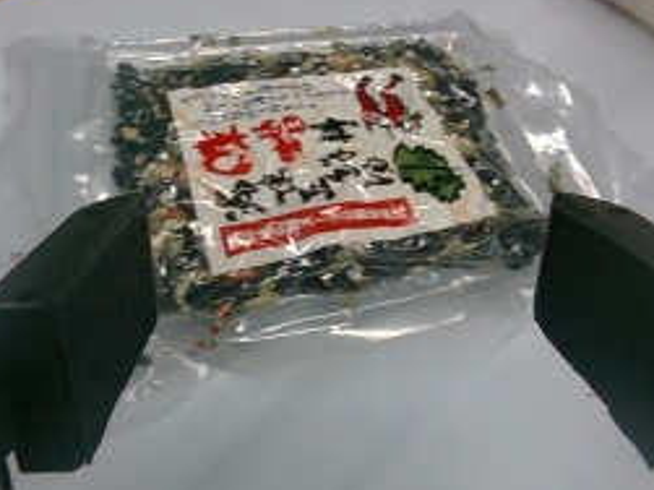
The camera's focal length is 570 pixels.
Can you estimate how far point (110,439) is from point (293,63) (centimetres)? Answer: 18.7 cm
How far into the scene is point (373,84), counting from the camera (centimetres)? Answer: 27.6 cm
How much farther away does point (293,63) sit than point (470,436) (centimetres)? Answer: 7.9 cm
